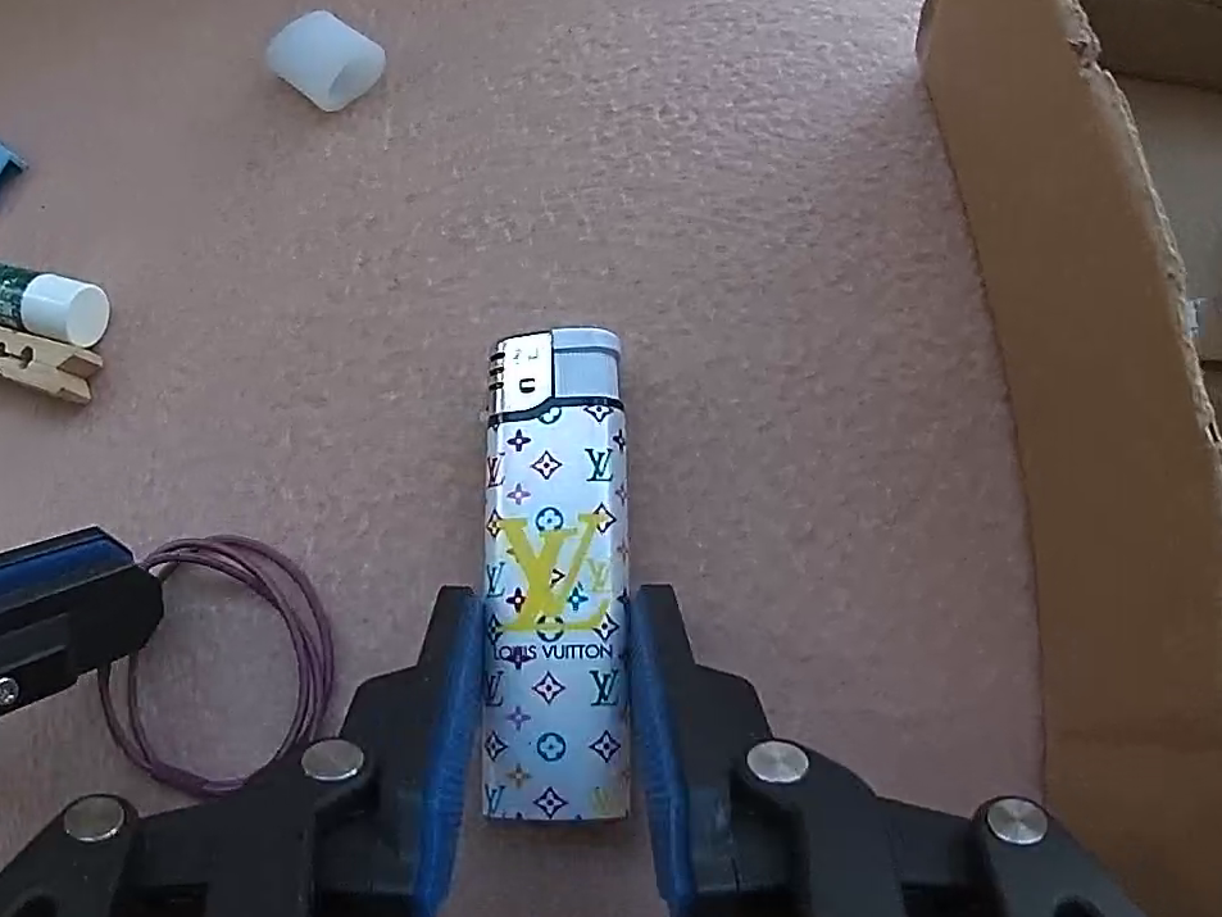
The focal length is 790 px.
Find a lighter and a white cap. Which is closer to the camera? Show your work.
Lighter: pixel (553, 582), depth ≈ 11.8 cm
White cap: pixel (326, 59), depth ≈ 17.3 cm
Compare the depths: 11.8 < 17.3
Answer: lighter
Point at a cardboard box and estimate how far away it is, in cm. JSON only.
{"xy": [1050, 236], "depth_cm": 10.5}
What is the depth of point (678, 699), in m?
0.090
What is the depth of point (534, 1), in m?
0.183
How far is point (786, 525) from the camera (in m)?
0.133
